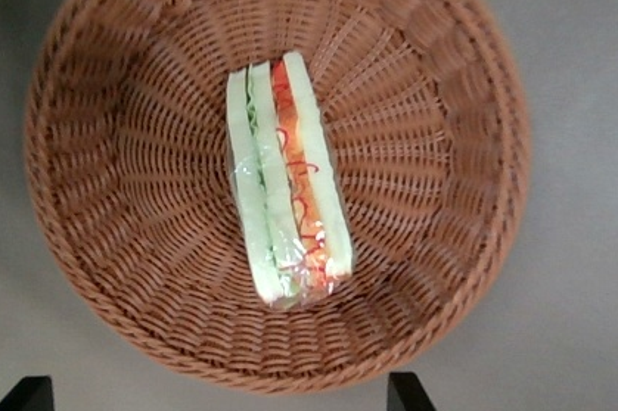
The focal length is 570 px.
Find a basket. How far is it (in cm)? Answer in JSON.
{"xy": [112, 55], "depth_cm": 35.1}
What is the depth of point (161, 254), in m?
0.393
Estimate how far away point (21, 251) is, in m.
0.427
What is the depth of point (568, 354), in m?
0.396
